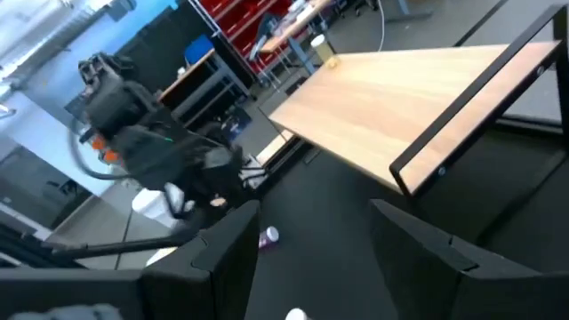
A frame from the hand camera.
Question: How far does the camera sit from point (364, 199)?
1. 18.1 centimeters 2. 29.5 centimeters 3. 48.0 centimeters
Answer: 3

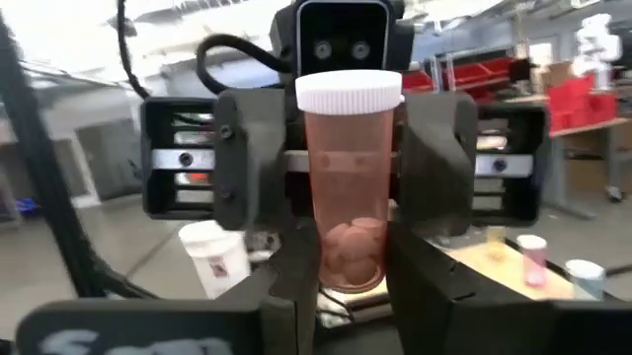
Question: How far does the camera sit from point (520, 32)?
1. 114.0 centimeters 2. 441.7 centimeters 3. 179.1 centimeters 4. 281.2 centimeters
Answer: 2

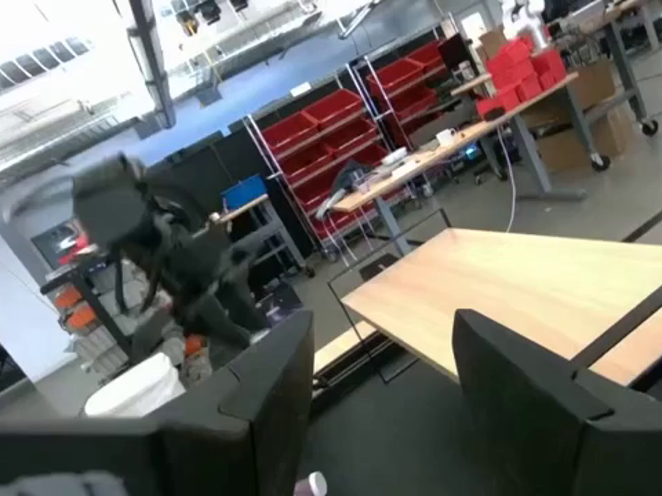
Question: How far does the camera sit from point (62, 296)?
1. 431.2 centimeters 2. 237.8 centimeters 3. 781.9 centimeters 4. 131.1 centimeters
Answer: 2

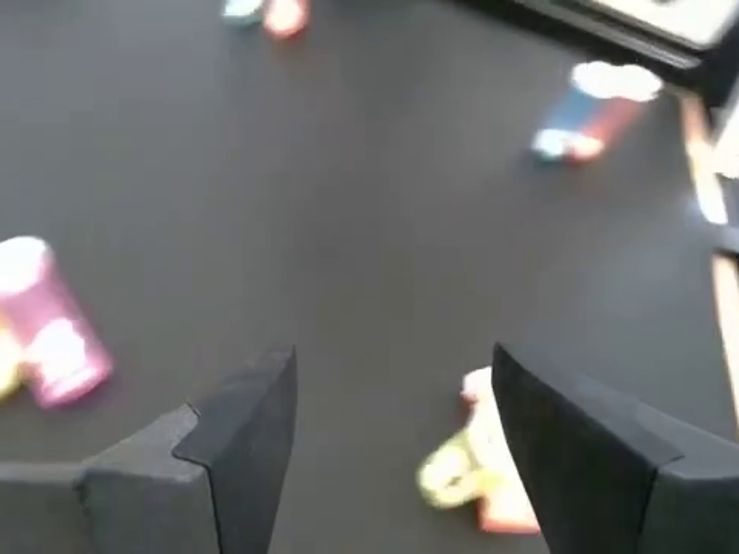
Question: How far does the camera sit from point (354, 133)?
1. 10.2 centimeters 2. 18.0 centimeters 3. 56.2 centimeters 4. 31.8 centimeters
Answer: 4

